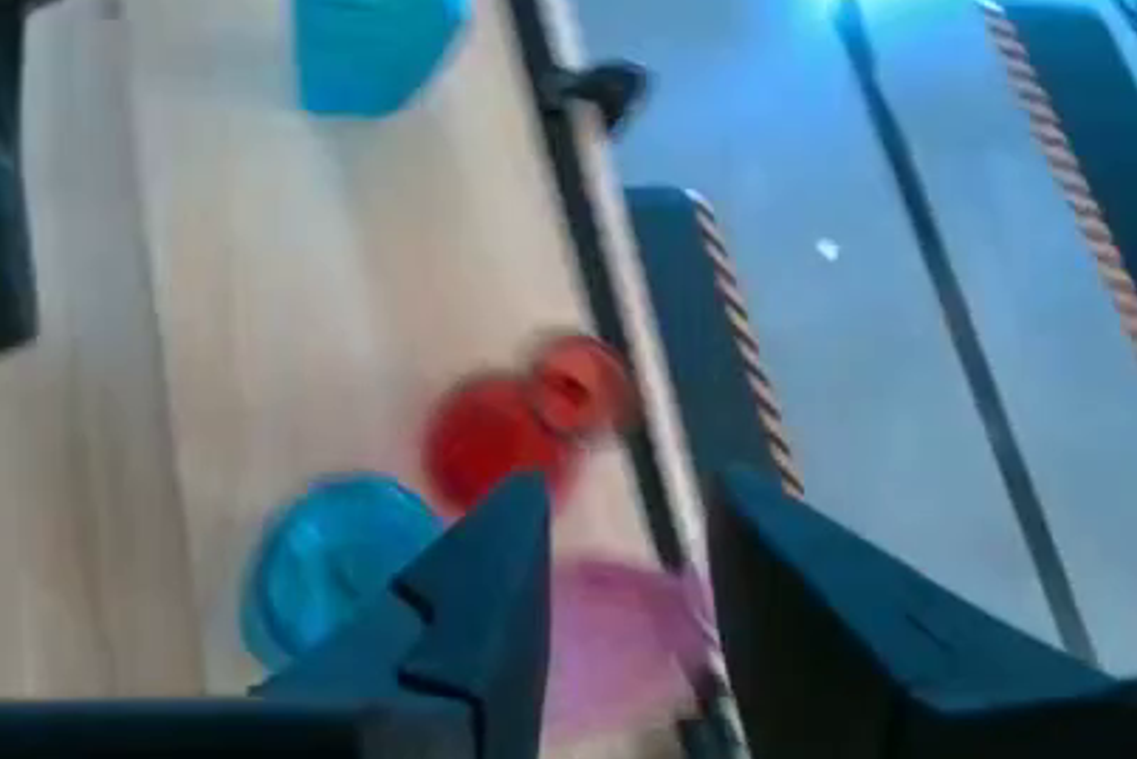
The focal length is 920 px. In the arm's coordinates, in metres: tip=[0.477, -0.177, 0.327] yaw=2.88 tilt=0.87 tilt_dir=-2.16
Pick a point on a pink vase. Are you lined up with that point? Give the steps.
Pink vase: at (602, 630)
Where the gripper would land, going straight down: (310, 695)
Gap right in the picture ≈ 0.084 m
Gap up in the picture ≈ 0.017 m
Picture right, in the arm's axes = (cos(yaw), sin(yaw)) = (cos(2.88), sin(2.88)) = (-0.966, 0.259)
Picture up, in the arm's axes = (-sin(yaw), cos(yaw)) = (-0.259, -0.966)
Move = gap right × picture right + gap up × picture up = 0.084 × (-0.966, 0.259) + 0.017 × (-0.259, -0.966) = (-0.086, 0.005) m
Target = tip + move = (0.477, -0.177) + (-0.086, 0.005) = (0.391, -0.172) m
Distance to move = √((-0.086)² + 0.005²) = 0.086 m
Lined up (within 0.02 m)? 0.086 ≥ 0.02, so no
